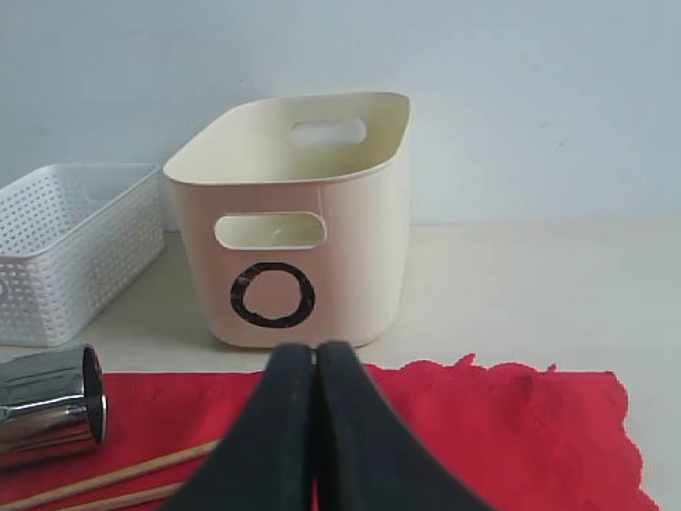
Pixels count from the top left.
Prompt: Compute the depth of the cloth at 503,453 in camera coordinates. I need it in cm. Number only.
Response: 40.7

Prompt: If you stretched a string from the surface at 536,402 straight to the cloth at 503,453, how long would it be, in cm? Number only.
Response: 4.0

Prompt: Next, the distance between the surface at 105,319 and the surface at 212,319. I need it in cm. Number only.
Response: 11.7

Prompt: Determine whether the surface at 617,390 or the surface at 391,20 is closer to the camera.
Response: surface at 617,390

Prompt: What's the range from the camera to the surface at 150,94, in cm? Number only.
Response: 69.6

Prompt: I want to know how far the surface at 536,402 is from the camera. I need it in cm. Number only.
Response: 42.7

Prompt: what depth is the surface at 398,286 at
I need it in cm. Number only.
Response: 53.9

Prompt: 33 centimetres — is the surface at 105,319 closer than that to the camera? True or false?
Response: False.

